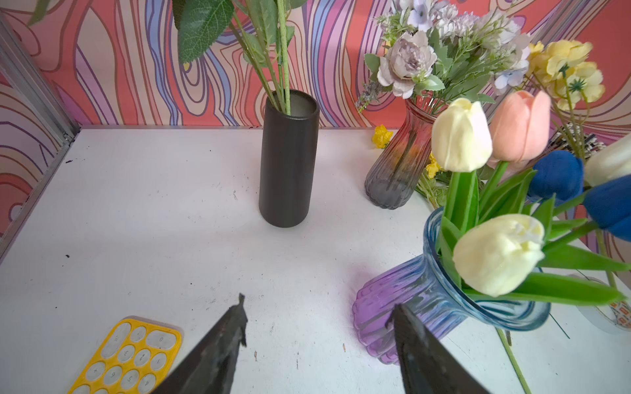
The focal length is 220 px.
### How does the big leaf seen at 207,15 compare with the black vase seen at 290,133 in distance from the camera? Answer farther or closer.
Closer.

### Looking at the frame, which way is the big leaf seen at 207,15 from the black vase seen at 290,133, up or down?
Up.

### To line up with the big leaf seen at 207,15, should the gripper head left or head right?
Left.

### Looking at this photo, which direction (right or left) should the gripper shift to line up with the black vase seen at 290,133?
Left.

